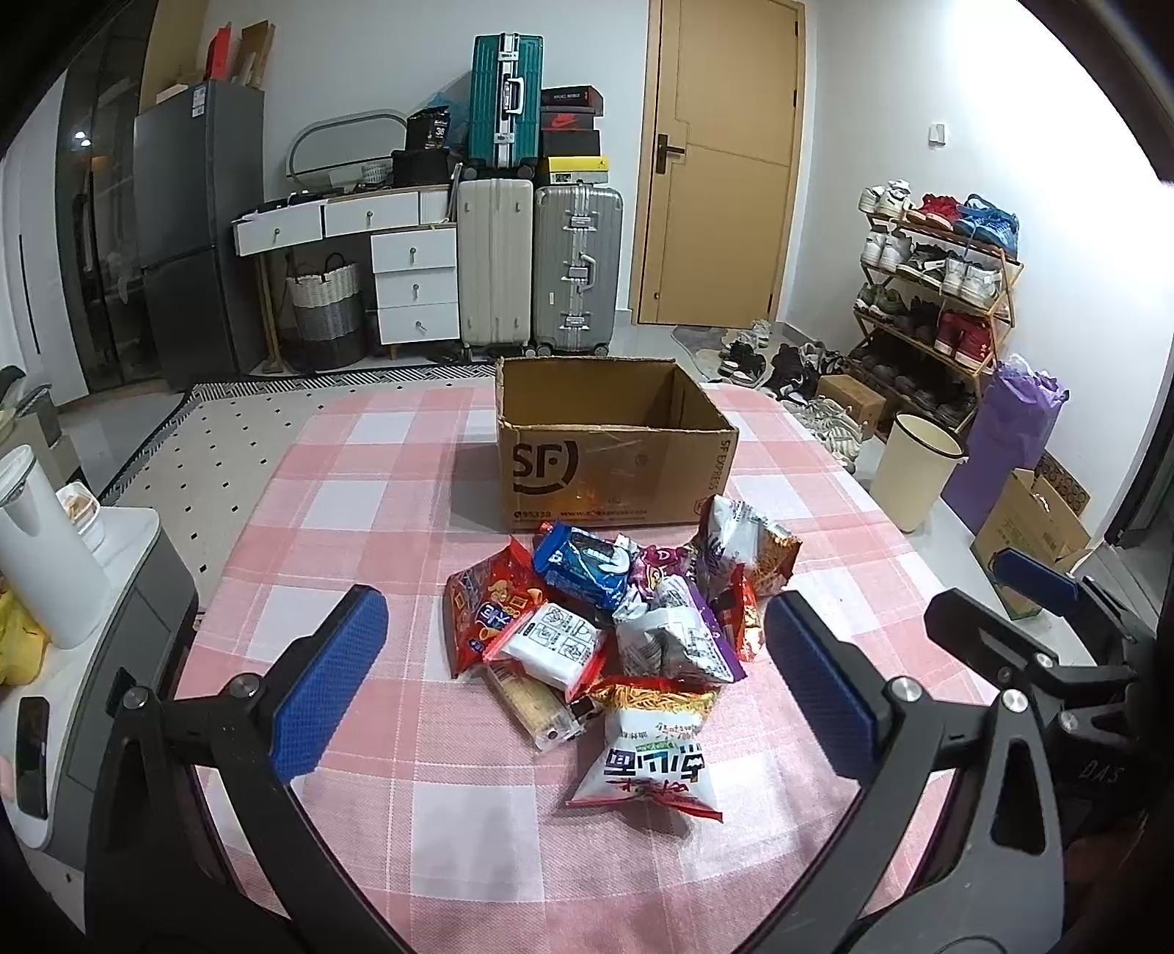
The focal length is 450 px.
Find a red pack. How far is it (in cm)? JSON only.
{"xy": [495, 591], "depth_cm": 33.0}
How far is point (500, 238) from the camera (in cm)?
192.2
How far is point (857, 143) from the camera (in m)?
1.827
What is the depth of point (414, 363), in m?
2.177
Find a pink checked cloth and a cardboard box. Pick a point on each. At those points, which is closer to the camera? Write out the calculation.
Pink checked cloth: pixel (430, 796), depth ≈ 24.4 cm
Cardboard box: pixel (601, 442), depth ≈ 42.2 cm
Depths: 24.4 < 42.2
Answer: pink checked cloth
